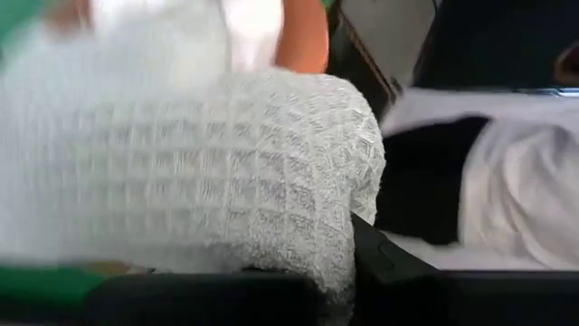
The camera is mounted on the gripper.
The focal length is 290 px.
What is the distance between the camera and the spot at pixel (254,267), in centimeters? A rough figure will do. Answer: Close to 6 centimeters.
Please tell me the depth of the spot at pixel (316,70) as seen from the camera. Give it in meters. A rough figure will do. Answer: Maybe 0.30 meters.
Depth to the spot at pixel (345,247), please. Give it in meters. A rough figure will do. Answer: About 0.07 meters from the camera.
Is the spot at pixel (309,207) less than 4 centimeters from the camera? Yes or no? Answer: no
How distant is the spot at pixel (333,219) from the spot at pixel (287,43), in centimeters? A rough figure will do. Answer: About 29 centimeters.
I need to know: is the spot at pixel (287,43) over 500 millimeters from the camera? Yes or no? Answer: no
